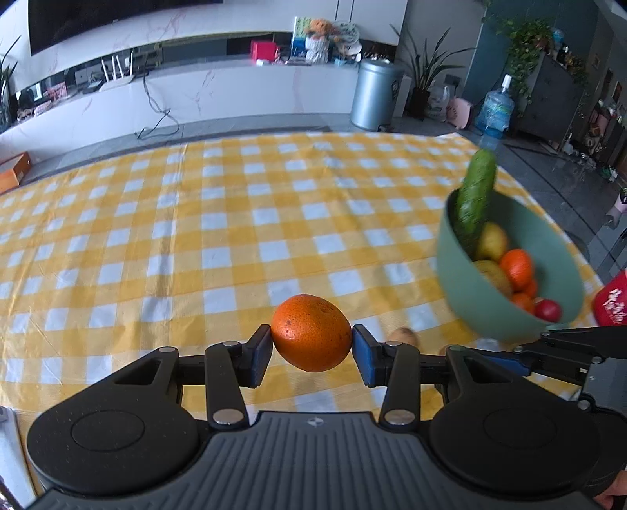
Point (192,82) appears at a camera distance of 1.22 meters.
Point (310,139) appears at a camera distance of 0.49 meters.
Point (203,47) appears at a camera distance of 1.30 meters.
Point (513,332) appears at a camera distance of 0.21 meters.
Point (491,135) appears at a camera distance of 1.99 meters.
